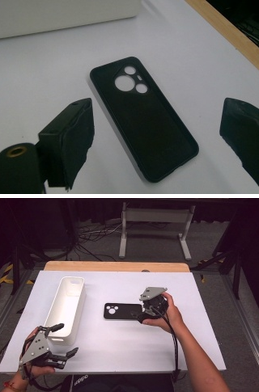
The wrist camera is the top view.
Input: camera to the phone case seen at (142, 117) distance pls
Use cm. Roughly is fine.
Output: That's 23 centimetres.
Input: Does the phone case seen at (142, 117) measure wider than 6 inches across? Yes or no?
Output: no
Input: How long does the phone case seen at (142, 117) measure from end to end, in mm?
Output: Best guess, 170 millimetres.
